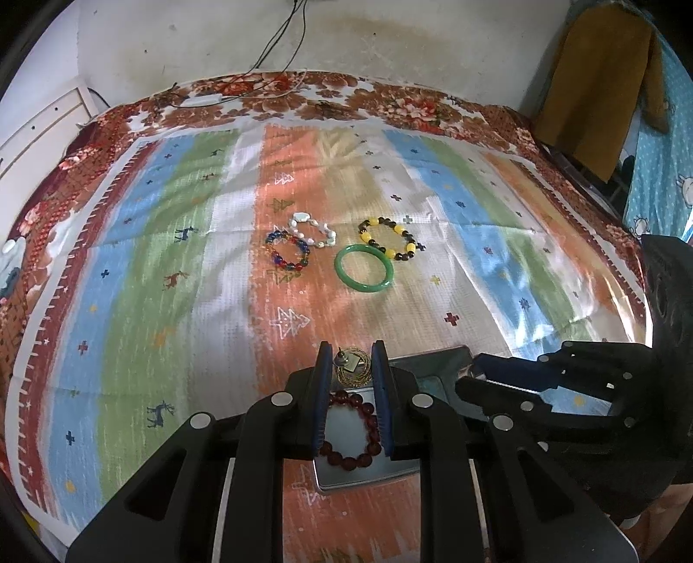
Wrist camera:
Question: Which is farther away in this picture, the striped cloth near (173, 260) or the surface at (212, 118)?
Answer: the surface at (212, 118)

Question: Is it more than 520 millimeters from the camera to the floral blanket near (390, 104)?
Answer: yep

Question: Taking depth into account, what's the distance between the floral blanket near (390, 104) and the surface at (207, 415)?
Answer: 975 millimeters

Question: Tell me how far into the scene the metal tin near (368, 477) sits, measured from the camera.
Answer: 186 millimeters

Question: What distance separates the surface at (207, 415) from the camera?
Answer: 66 millimeters

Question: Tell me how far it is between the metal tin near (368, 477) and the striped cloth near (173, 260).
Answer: 331 millimeters

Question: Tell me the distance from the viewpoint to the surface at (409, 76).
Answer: 818 millimeters

